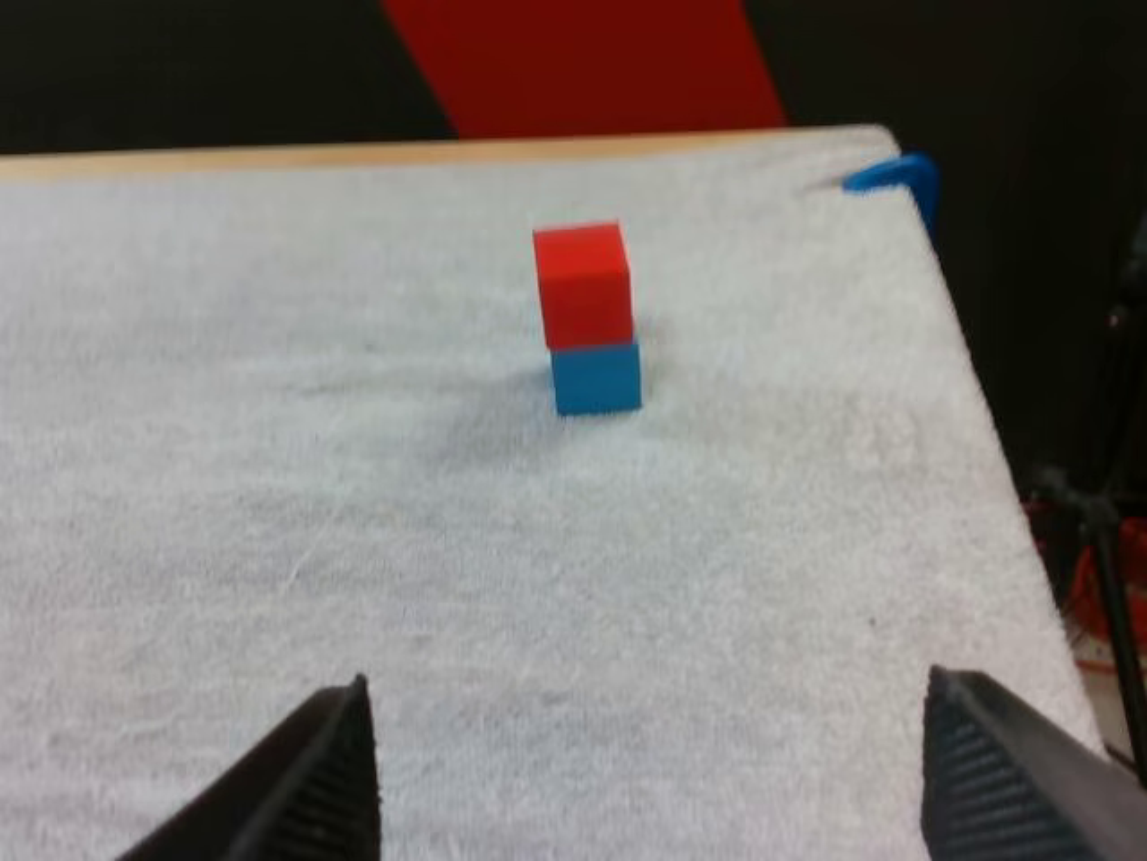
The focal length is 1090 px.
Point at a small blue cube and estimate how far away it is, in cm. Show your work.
Position in the image: (595, 377)
Edges: (555, 383), (638, 375)
Size in pixels = sqrt((638 - 555)^2 + (383 - 375)^2) = 83 px
Actual size: about 3.8 cm
Distance = focal length * actual size / size in pixels = 1090 * 3.8 / 83 = 49.9 cm
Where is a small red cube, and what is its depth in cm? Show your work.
Position in the image: (583, 269)
Edges: (578, 226), (591, 345)
Size in pixels = sqrt((591 - 578)^2 + (345 - 226)^2) = 120 px
Actual size: about 5.3 cm
Distance = focal length * actual size / size in pixels = 1090 * 5.3 / 120 = 48.1 cm
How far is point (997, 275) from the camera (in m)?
1.113
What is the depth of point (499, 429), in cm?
50.4
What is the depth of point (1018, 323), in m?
1.153
